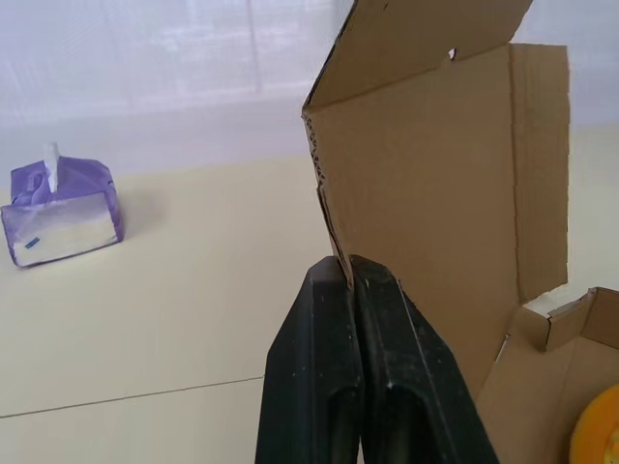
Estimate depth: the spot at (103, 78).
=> ~60.5 centimeters
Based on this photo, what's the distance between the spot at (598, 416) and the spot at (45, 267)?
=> ~44.7 centimeters
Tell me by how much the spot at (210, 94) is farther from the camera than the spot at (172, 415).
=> ~43.2 centimeters
